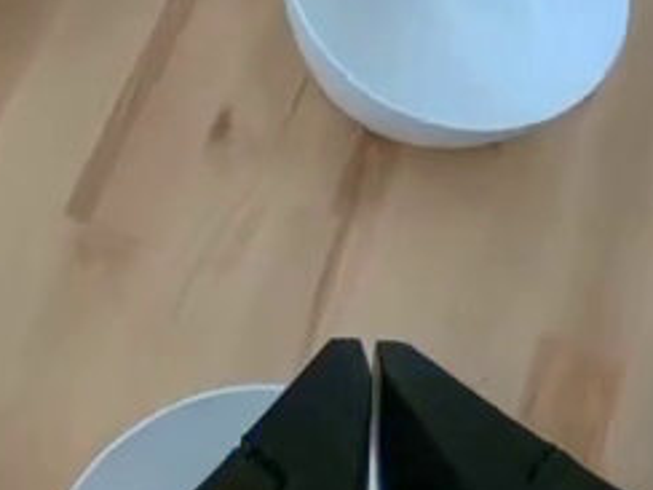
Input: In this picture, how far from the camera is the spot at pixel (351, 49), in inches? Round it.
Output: around 16 in
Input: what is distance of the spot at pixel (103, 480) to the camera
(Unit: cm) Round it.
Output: around 30 cm
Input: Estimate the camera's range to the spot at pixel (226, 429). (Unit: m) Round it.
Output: around 0.32 m
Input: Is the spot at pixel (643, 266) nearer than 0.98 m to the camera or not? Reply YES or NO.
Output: YES
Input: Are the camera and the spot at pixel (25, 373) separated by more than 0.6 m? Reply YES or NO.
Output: NO
